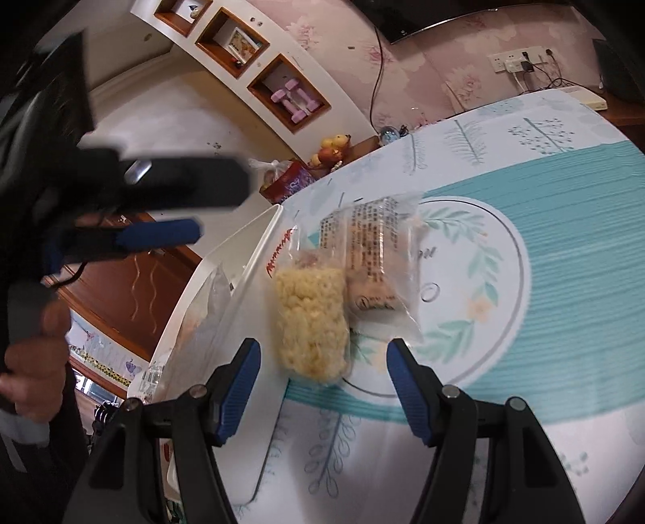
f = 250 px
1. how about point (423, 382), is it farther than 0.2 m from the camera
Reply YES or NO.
NO
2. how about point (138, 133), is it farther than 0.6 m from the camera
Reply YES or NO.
YES
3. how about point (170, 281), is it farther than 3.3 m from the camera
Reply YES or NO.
NO
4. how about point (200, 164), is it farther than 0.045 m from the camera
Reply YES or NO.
YES
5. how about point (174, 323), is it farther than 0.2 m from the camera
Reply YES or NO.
YES
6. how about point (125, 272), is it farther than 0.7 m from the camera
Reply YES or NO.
YES
